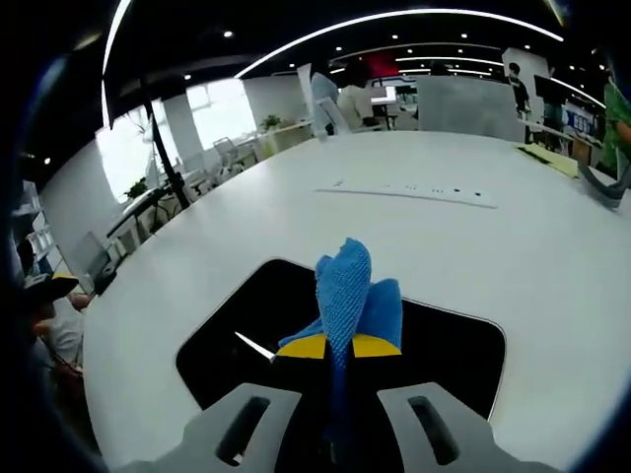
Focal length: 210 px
The actual distance between the point at (397, 318) and the point at (418, 269) is close to 0.073 m.
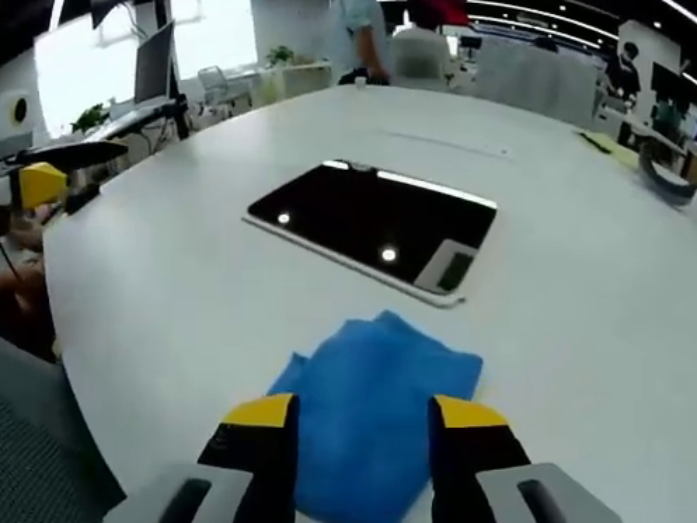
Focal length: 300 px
The actual distance between the point at (316, 268) and the point at (501, 403) is close to 0.167 m.
